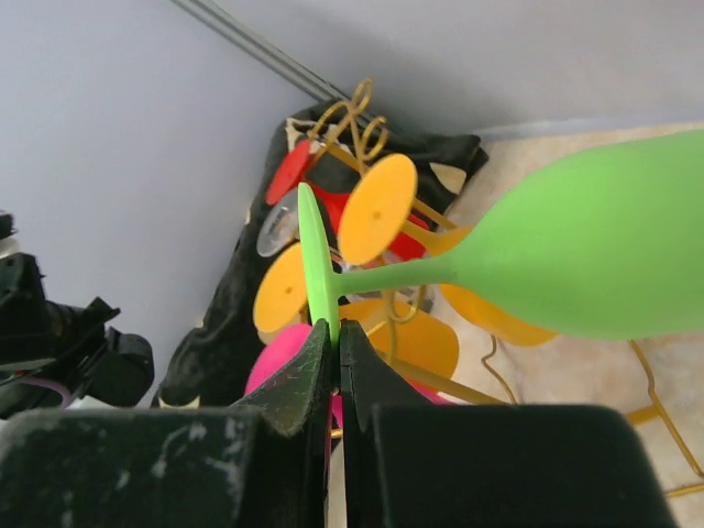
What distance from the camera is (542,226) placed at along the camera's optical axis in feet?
0.434

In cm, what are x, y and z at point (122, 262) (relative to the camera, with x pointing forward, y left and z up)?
(76.0, 40.7, 0.9)

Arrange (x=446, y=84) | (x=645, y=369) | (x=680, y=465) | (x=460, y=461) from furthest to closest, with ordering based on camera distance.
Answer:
1. (x=446, y=84)
2. (x=645, y=369)
3. (x=680, y=465)
4. (x=460, y=461)

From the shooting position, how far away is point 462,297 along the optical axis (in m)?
0.304

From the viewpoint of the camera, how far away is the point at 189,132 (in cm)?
76.8

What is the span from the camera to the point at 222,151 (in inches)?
31.48

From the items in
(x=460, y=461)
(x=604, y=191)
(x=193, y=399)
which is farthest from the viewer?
(x=193, y=399)

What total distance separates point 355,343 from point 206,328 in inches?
28.16

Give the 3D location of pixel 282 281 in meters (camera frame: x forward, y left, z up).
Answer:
(0.339, 0.055, -0.011)

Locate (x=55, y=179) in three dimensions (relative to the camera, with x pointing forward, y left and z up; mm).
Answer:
(694, 483, 143)

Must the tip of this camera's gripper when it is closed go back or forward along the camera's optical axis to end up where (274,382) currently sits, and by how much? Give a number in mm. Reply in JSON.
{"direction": "back", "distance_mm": 59}

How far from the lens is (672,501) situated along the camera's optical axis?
36.2 cm

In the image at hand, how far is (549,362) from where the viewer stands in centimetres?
50.0

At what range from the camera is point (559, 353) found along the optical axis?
0.494m

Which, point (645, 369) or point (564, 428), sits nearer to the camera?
point (564, 428)

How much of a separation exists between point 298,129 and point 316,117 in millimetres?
46

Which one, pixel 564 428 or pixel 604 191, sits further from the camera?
pixel 604 191

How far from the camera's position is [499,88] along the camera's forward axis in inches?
24.56

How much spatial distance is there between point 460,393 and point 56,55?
0.771 metres

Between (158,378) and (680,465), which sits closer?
(680,465)

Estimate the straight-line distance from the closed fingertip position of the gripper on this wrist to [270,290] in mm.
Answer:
204

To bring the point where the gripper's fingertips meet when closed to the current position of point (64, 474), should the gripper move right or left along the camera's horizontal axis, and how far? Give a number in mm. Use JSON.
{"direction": "left", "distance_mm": 17}

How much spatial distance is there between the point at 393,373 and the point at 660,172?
3.76 inches

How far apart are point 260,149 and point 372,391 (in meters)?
0.805

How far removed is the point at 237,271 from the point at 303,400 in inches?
26.79

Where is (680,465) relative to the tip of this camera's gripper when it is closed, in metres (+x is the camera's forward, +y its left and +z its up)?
(0.218, -0.287, -0.151)

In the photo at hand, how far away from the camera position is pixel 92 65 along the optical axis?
68.7 cm
